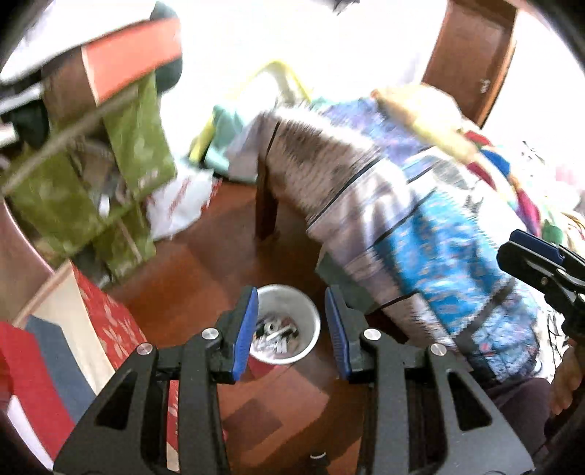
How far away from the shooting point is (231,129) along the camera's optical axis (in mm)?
804

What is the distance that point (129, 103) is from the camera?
0.928 ft

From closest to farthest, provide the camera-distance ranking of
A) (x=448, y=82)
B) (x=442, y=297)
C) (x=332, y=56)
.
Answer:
(x=442, y=297), (x=332, y=56), (x=448, y=82)

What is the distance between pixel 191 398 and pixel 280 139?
47.1cm

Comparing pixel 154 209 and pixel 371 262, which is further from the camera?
pixel 154 209

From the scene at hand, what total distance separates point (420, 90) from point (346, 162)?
0.714 m

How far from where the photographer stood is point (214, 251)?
76.8 cm

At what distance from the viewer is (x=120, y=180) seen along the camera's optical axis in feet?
1.273

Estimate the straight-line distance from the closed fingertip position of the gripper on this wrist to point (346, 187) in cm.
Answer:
28.2

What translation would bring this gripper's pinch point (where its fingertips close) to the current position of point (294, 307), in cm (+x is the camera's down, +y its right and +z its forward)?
(15.0, 0.4, 43.1)

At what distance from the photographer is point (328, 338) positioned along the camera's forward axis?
64.0cm

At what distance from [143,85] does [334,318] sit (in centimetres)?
48.0

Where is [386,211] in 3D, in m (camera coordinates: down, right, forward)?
(-0.042, 0.160, 0.361)

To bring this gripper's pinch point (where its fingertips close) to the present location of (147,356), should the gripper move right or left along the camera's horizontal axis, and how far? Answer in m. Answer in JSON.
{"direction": "left", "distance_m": 0.053}

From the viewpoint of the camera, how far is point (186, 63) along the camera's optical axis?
0.612 m

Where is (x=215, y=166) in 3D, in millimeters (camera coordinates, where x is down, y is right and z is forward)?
(-301, -336, 898)

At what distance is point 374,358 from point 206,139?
1.055m

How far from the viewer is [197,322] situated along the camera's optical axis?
2.009ft

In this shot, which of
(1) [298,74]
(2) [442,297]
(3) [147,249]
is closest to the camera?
(2) [442,297]

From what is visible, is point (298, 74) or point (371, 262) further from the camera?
point (298, 74)

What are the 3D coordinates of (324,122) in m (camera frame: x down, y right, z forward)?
(-0.235, 0.066, 0.423)

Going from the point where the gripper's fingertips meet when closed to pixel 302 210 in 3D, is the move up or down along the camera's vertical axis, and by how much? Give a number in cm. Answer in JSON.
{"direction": "up", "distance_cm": 8.8}

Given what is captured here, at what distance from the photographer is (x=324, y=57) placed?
1.073 m

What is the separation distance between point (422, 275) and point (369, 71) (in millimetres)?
1895

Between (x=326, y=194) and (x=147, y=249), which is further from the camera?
(x=147, y=249)

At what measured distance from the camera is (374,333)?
0.076m

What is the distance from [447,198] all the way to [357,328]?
0.444m
